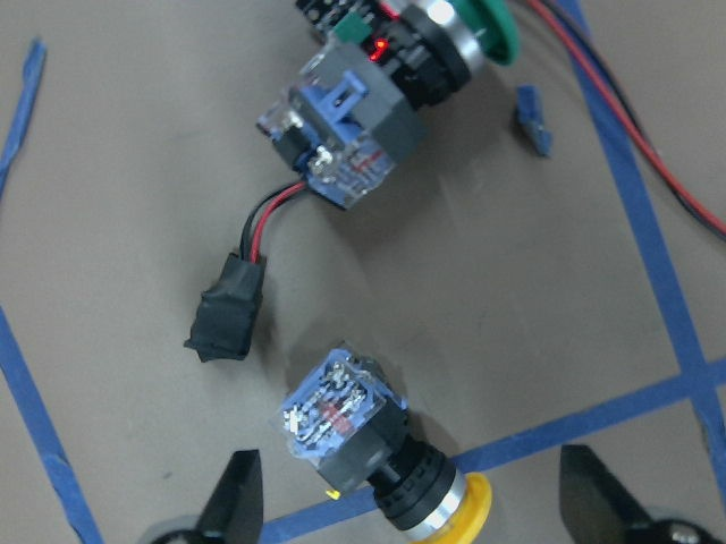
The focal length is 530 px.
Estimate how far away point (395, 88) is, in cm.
15.4
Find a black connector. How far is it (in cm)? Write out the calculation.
Pixel: (222, 328)
Edges: (212, 359), (247, 261)
Apparent size = √((247 − 212)² + (359 − 261)²) = 104 px
Actual size ≈ 3.6 cm
Distance = focal length × actual size ÷ apparent size = 530 × 3.6 ÷ 104 = 18.3 cm
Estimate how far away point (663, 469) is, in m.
0.20
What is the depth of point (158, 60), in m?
0.19
